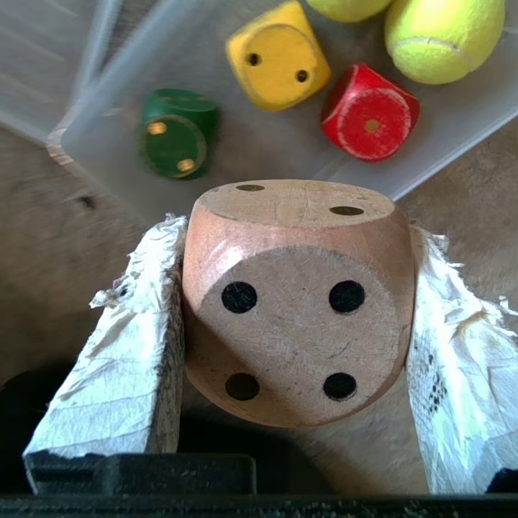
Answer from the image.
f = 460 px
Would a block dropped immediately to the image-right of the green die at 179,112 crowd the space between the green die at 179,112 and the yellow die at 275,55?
Yes

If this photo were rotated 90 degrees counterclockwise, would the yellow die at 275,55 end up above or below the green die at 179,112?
Above

